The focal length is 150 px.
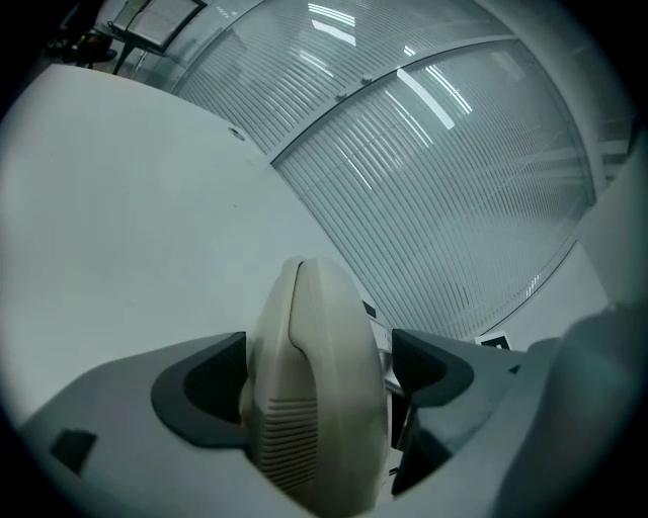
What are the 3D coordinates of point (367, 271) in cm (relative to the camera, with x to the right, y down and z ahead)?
(15.1, 4.7, 53.4)

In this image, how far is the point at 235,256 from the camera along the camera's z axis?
0.546ft

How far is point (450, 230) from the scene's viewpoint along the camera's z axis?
16.73 inches

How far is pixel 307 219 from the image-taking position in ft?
1.51

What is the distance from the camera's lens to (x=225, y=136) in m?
0.32

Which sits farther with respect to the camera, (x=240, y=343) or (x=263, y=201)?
(x=263, y=201)

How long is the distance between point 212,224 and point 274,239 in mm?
115

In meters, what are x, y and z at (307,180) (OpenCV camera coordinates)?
(-0.060, -0.270, 0.493)

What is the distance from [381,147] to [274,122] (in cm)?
38.7

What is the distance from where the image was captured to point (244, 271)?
0.17 metres

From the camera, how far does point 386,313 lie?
558mm

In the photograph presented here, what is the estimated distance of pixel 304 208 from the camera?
499 mm

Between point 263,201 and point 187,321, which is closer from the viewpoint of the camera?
point 187,321

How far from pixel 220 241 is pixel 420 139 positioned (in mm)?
602

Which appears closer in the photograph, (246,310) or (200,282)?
(200,282)

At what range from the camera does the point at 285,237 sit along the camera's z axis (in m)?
0.30

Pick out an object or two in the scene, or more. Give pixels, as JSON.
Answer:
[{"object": "handset", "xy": [314, 396]}]

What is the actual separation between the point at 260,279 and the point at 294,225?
0.21m
